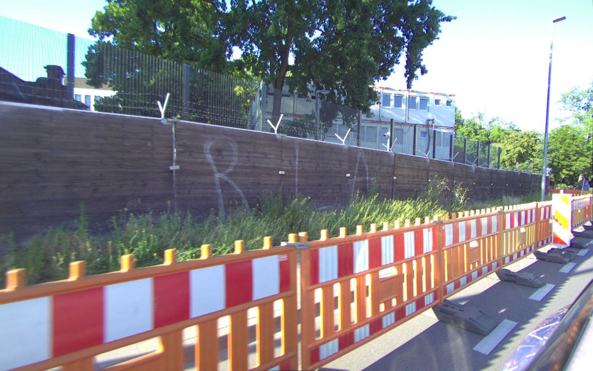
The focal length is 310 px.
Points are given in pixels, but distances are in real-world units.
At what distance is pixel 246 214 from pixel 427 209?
6.19m

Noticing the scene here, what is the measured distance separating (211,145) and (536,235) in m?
6.81

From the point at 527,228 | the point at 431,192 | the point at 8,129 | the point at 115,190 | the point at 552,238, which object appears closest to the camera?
the point at 8,129

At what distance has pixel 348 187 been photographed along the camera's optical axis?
29.4ft

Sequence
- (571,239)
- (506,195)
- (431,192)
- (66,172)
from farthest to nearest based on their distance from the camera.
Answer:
1. (506,195)
2. (431,192)
3. (571,239)
4. (66,172)

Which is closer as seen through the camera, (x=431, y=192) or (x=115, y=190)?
(x=115, y=190)

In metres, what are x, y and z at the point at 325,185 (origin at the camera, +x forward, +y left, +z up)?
(8.30, -0.91, -0.09)

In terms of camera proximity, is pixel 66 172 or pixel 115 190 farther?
pixel 115 190

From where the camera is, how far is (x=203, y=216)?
583cm

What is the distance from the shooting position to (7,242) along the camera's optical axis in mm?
4104

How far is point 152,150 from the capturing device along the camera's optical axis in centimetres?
541

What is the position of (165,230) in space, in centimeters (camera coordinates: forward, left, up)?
(518, 215, -80)

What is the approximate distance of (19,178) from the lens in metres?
4.29

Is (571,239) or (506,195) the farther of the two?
(506,195)

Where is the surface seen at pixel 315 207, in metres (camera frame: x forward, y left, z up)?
(7.55, -0.56, -0.61)

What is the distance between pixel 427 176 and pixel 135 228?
417 inches

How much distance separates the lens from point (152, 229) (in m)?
5.07

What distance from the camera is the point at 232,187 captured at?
21.1 ft

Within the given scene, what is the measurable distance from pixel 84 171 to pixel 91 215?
2.24 feet

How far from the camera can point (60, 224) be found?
13.8 ft

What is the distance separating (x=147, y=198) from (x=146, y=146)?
87 cm

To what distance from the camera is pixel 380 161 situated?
9.93 metres

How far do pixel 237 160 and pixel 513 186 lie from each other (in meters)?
19.2
